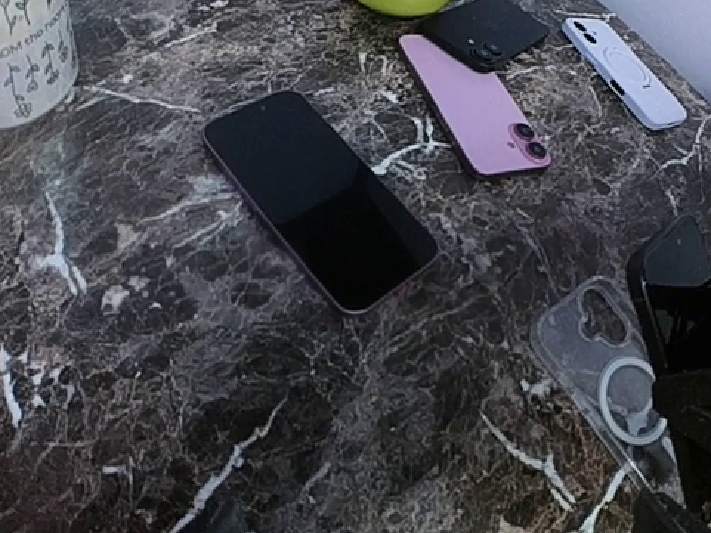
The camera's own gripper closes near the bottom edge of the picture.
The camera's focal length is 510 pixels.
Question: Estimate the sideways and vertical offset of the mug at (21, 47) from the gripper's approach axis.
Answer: left by 22.3 centimetres; up by 11.4 centimetres

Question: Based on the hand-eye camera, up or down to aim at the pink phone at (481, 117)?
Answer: up

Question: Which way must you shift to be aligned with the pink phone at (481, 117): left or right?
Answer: right

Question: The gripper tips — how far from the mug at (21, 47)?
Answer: 29.8 centimetres

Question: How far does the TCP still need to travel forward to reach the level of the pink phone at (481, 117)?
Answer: 29.8 centimetres

